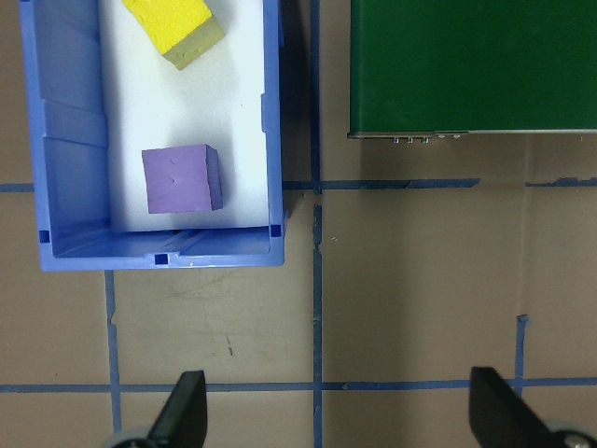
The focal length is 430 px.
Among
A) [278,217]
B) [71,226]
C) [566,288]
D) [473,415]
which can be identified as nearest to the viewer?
[473,415]

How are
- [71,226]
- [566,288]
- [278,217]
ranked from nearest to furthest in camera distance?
[278,217] → [71,226] → [566,288]

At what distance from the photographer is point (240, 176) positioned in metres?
0.447

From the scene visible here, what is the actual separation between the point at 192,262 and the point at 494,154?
0.345 meters

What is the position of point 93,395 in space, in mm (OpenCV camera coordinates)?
(-247, 202, 510)

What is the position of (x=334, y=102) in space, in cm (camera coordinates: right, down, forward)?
(3.5, -13.3, 47.1)

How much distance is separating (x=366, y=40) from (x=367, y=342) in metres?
0.324

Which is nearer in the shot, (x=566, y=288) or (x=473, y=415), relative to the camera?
(x=473, y=415)

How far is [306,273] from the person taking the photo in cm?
49.3

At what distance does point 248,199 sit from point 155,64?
0.164 metres

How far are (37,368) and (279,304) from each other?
29.5cm

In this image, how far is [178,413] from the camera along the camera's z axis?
0.115 metres

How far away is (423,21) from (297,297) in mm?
311

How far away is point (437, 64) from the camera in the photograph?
39.9cm

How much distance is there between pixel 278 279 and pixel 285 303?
30 millimetres

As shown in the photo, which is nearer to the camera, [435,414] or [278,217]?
[278,217]

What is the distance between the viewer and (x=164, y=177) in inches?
15.29

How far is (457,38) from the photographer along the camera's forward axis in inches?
15.65

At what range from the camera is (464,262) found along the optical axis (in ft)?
1.610

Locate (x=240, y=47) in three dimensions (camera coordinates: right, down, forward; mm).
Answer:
(-62, -178, 433)

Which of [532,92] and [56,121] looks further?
[532,92]

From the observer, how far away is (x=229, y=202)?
450 millimetres

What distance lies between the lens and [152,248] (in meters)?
0.383
